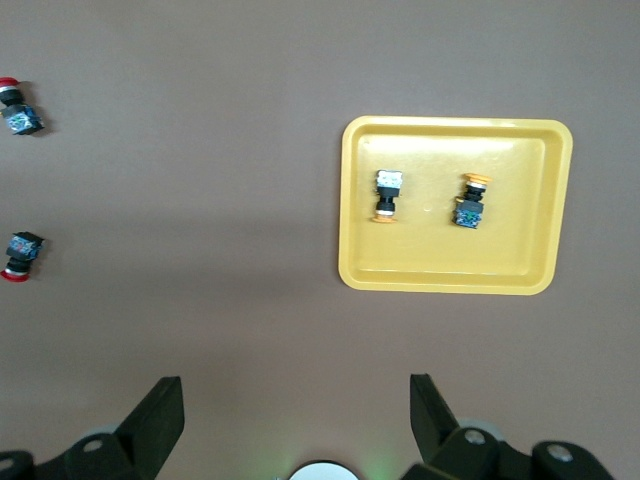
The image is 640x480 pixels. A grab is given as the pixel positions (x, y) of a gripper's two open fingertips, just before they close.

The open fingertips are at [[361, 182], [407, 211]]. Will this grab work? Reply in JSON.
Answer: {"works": true}

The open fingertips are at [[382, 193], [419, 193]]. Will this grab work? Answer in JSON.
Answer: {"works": false, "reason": "finger_hits_object"}

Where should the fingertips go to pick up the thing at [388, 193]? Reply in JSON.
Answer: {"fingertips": [[369, 195], [402, 197]]}

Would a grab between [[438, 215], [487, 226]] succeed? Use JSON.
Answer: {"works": true}

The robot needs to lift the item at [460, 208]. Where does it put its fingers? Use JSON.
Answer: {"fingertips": [[441, 205], [490, 202]]}

